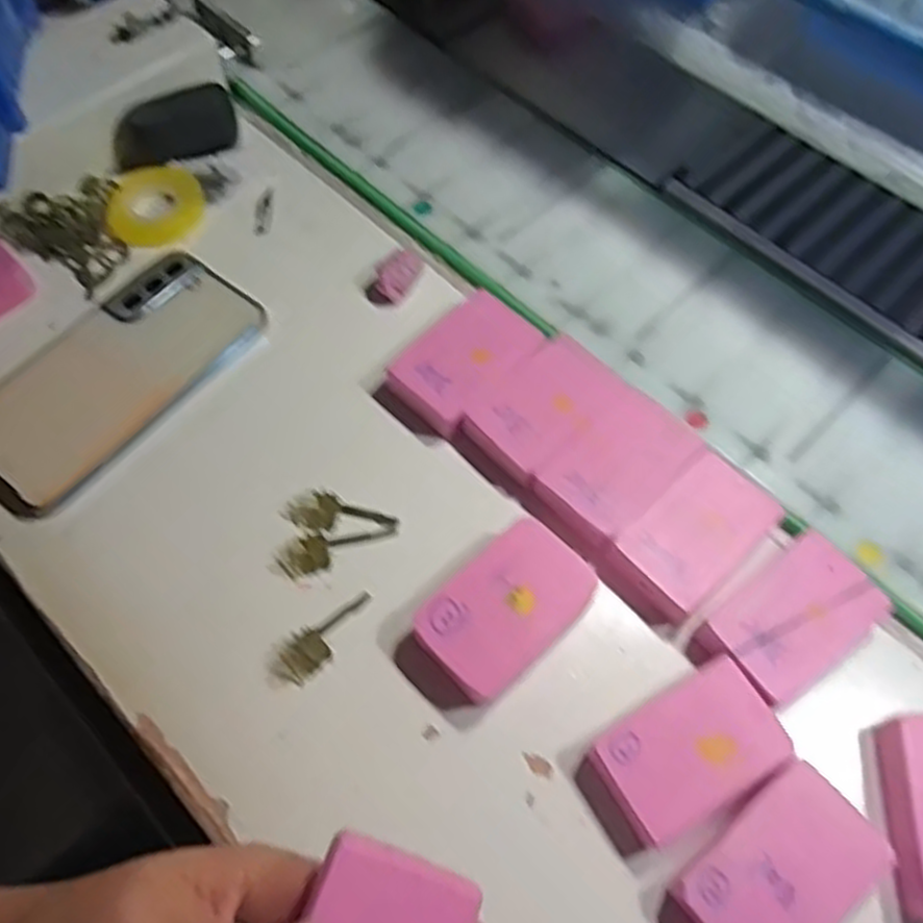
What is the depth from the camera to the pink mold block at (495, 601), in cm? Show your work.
Opposite edges: (419, 690), (570, 547)
Physical size across the view ≈ 8.7 cm
Size in the image = √((570 - 419)² + (690 - 547)²) = 208 px
Focal length ≈ 790 px
Distance = focal length · physical size / size in the image = 790 · 8.7 / 208 = 33.0 cm
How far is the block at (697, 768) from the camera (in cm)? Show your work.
Opposite edges: (595, 813), (765, 701)
Physical size across the view ≈ 7.9 cm
Size in the image = √((765 - 595)² + (813 - 701)²) = 204 px
Distance = focal length · physical size / size in the image = 790 · 7.9 / 204 = 30.6 cm
